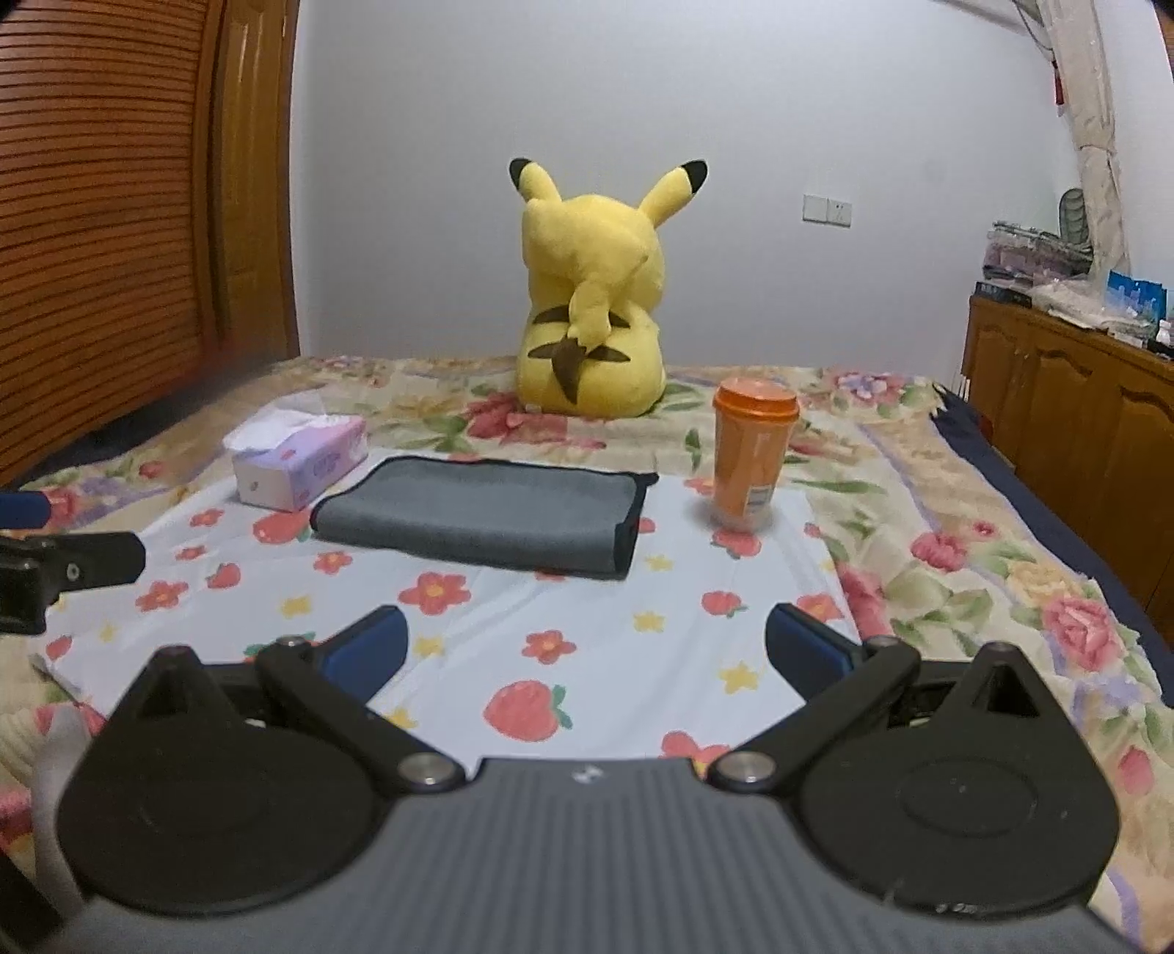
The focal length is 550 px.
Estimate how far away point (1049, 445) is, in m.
1.093
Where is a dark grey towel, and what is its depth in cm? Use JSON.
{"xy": [511, 514], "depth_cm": 49.5}
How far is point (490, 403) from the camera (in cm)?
91.5
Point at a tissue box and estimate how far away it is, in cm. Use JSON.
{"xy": [283, 478], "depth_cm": 49.1}
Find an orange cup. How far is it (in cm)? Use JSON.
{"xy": [756, 412], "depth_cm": 45.5}
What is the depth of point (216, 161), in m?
0.771
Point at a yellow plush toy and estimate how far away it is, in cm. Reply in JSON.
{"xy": [588, 359], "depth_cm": 78.7}
